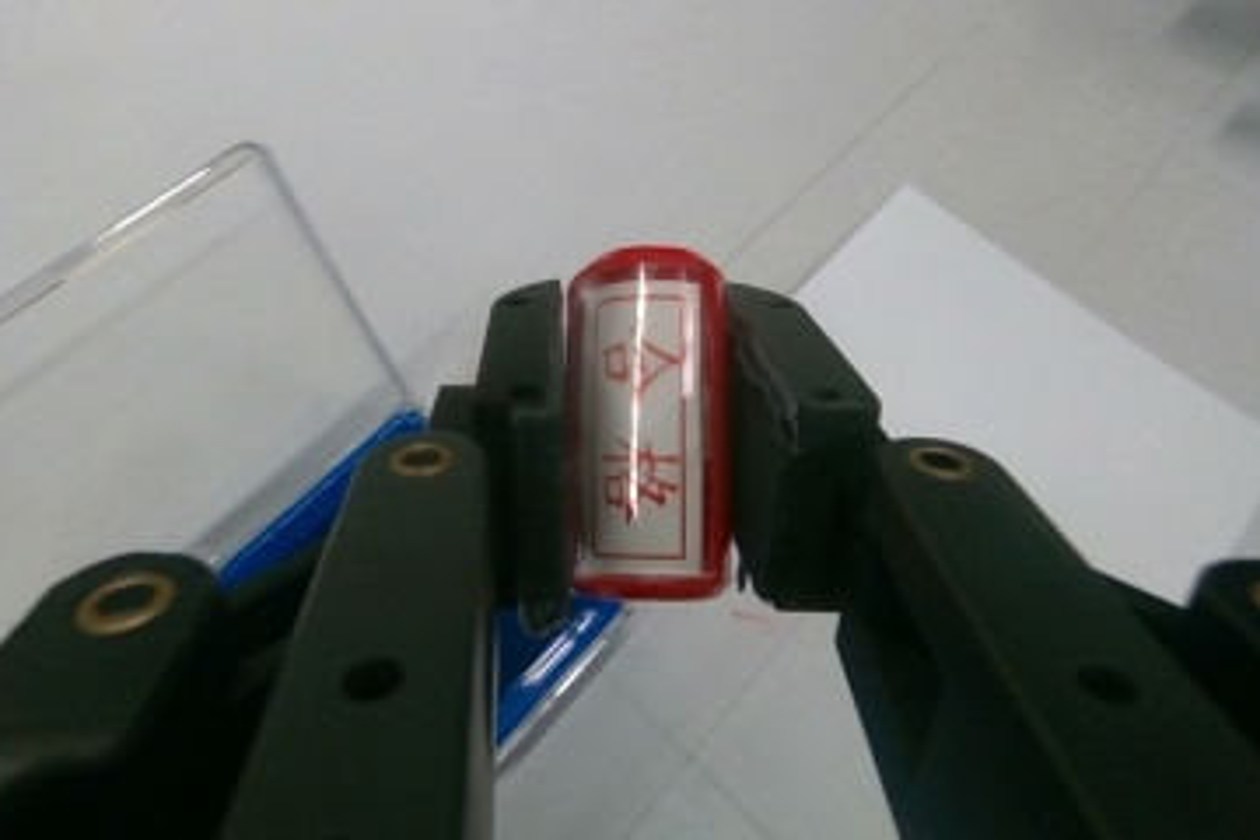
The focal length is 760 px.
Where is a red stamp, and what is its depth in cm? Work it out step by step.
Location: (645, 435)
Edge pixels: (647, 246), (647, 596)
Size in pixels = 596 - 246 = 350 px
Actual size ~ 4.7 cm
Distance from the camera = focal length * actual size / size in pixels = 760 * 4.7 / 350 = 10.2 cm
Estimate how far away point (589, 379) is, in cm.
10.2
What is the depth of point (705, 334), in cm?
10.2
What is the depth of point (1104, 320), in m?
0.27
